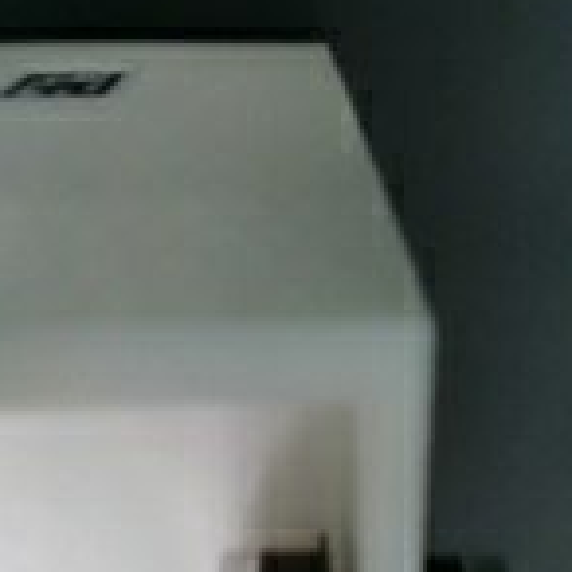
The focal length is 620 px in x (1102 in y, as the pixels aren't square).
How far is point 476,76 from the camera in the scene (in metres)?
0.174

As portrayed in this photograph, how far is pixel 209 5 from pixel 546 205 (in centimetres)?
10.3

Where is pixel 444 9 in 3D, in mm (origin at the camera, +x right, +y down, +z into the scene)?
(44, -44, 171)

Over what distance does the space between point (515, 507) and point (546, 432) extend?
1.7 centimetres

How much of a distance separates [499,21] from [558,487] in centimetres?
8.7

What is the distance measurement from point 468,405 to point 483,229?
32 millimetres

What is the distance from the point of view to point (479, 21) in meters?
0.172

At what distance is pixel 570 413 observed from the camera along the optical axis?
19.2cm

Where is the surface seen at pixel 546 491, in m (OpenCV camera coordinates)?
(0.084, 0.037, 0.197)

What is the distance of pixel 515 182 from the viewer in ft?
0.590

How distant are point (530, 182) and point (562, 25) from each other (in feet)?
0.086

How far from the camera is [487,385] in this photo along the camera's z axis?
0.190 m

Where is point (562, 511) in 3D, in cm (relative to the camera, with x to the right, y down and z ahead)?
(9.0, 4.1, 19.8)

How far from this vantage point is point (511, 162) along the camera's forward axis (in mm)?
179

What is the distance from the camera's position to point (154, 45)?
0.170 metres

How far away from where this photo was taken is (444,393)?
190 mm

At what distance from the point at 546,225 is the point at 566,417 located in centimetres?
3.7

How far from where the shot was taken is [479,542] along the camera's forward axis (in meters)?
0.199
